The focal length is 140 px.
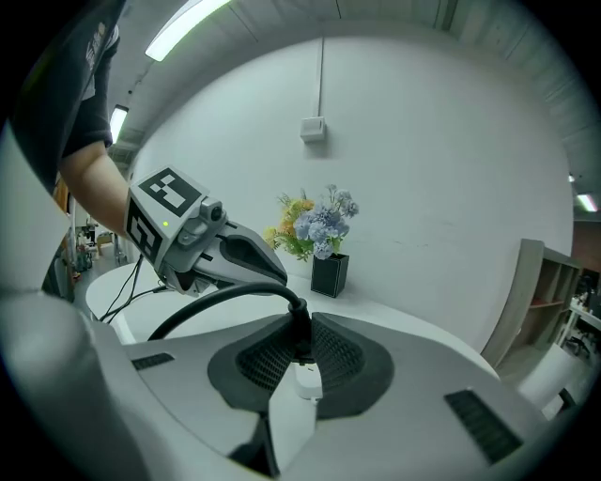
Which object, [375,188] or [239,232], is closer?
[239,232]

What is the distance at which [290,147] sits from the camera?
536 millimetres

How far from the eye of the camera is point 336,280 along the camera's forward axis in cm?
40.5

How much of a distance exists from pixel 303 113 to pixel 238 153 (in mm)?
370

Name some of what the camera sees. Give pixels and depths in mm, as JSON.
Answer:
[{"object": "black rubber plug", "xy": [298, 349], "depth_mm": 106}]

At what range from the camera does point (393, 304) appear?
464 millimetres

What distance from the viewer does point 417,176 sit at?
0.403 m

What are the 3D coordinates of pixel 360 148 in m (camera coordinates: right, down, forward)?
(0.216, -0.348, 0.456)

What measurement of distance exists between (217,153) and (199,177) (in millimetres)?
194

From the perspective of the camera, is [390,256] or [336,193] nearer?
[336,193]

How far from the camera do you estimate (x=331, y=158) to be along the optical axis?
493 millimetres

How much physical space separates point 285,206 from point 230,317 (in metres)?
0.322

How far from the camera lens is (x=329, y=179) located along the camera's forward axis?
0.505 meters

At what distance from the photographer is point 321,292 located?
0.434 metres

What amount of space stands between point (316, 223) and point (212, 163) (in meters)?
0.787

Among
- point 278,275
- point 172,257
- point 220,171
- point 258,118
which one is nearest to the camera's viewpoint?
point 172,257

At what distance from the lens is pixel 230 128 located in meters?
0.630

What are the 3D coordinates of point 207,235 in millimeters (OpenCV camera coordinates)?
(-108, -7, 144)
